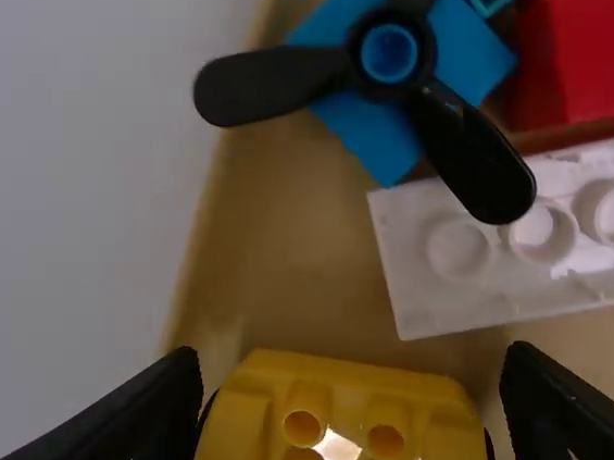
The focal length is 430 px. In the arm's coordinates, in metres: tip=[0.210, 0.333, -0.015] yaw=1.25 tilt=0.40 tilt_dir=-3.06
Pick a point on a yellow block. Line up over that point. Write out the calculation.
Yellow block: pixel (346, 418)
Spot straight below the gripper: (352, 368)
Offset right in the image ≈ 0.001 m
Offset up in the image ≈ -0.005 m
Image right, in the arm's axes = (cos(yaw), sin(yaw)) = (cos(1.25), sin(1.25)) = (0.315, 0.949)
Image up, in the arm's axes = (-sin(yaw), cos(yaw)) = (-0.949, 0.315)
Move = offset right × image right + offset up × image up = 0.001 × (0.315, 0.949) + (-0.005) × (-0.949, 0.315) = (0.005, -0.001) m
Goal = tip + move = (0.210, 0.333) + (0.005, -0.001) = (0.215, 0.332) m
Distance to move = √(0.005² + (-0.001)²) = 0.005 m
Already lined up (within 0.02 m)? 0.005 < 0.02, so yes
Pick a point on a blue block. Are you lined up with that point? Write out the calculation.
Blue block: pixel (363, 134)
Spot straight below the gripper: (352, 368)
Offset right in the image ≈ 0.004 m
Offset up in the image ≈ 0.050 m
Image right, in the arm's axes = (cos(yaw), sin(yaw)) = (cos(1.25), sin(1.25)) = (0.315, 0.949)
Image up, in the arm's axes = (-sin(yaw), cos(yaw)) = (-0.949, 0.315)
Move = offset right × image right + offset up × image up = 0.004 × (0.315, 0.949) + 0.050 × (-0.949, 0.315) = (-0.046, 0.020) m
Goal = tip + move = (0.210, 0.333) + (-0.046, 0.020) = (0.164, 0.353) m
Distance to move = √((-0.046)² + 0.020²) = 0.050 m
Lined up (within 0.02 m)? 0.050 ≥ 0.02, so no
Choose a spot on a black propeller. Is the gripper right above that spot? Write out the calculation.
Black propeller: pixel (389, 52)
Spot straight below the gripper: (352, 368)
Offset right in the image ≈ 0.010 m
Offset up in the image ≈ 0.063 m
Image right, in the arm's axes = (cos(yaw), sin(yaw)) = (cos(1.25), sin(1.25)) = (0.315, 0.949)
Image up, in the arm's axes = (-sin(yaw), cos(yaw)) = (-0.949, 0.315)
Move = offset right × image right + offset up × image up = 0.010 × (0.315, 0.949) + 0.063 × (-0.949, 0.315) = (-0.057, 0.029) m
Goal = tip + move = (0.210, 0.333) + (-0.057, 0.029) = (0.153, 0.362) m
Distance to move = √((-0.057)² + 0.029²) = 0.064 m
Lined up (within 0.02 m)? 0.064 ≥ 0.02, so no
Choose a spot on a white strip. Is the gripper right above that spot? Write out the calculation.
White strip: pixel (537, 237)
Spot straight below the gripper: (352, 368)
Offset right in the image ≈ 0.038 m
Offset up in the image ≈ 0.031 m
Image right, in the arm's axes = (cos(yaw), sin(yaw)) = (cos(1.25), sin(1.25)) = (0.315, 0.949)
Image up, in the arm's axes = (-sin(yaw), cos(yaw)) = (-0.949, 0.315)
Move = offset right × image right + offset up × image up = 0.038 × (0.315, 0.949) + 0.031 × (-0.949, 0.315) = (-0.017, 0.046) m
Goal = tip + move = (0.210, 0.333) + (-0.017, 0.046) = (0.193, 0.379) m
Distance to move = √((-0.017)² + 0.046²) = 0.049 m
Lined up (within 0.02 m)? 0.049 ≥ 0.02, so no
